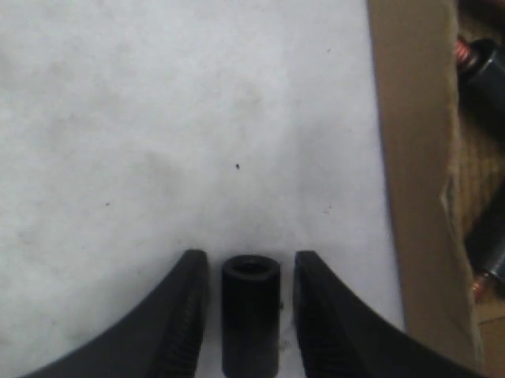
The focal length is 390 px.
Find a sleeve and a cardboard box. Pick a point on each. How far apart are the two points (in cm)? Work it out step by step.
Sleeve: pixel (251, 316), depth ~ 11.0 cm
Cardboard box: pixel (410, 174), depth ~ 11.0 cm
Gap in the image plane ~ 6.0 cm
Depth gap = 11.0 - 11.0 = 0.0 cm
Straight-line distance = sqrt(gap in the image plane**2 + depth gap**2) = sqrt(6.0**2 + 0.0**2) = 6.0 cm
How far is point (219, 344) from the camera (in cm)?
12.6
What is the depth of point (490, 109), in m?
0.122
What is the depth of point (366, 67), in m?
0.121
